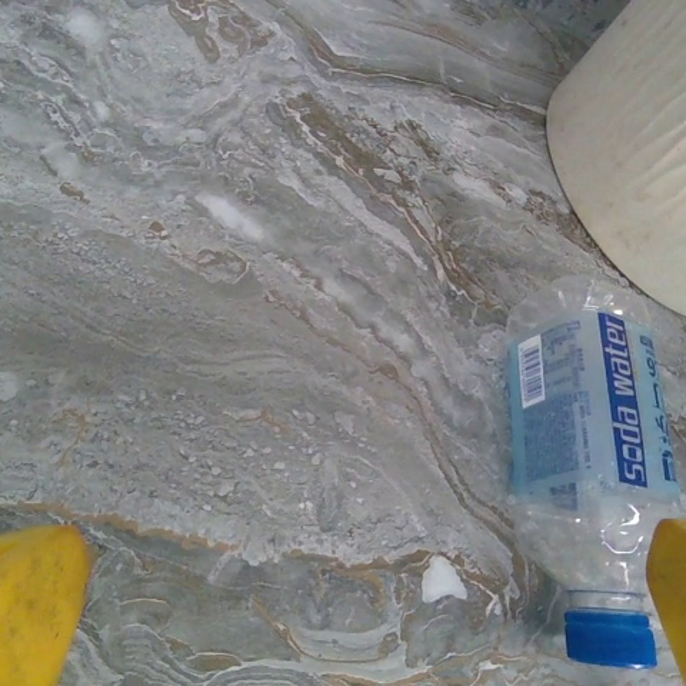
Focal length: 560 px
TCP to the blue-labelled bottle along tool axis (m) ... 0.104
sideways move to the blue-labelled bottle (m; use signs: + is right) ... 0.090
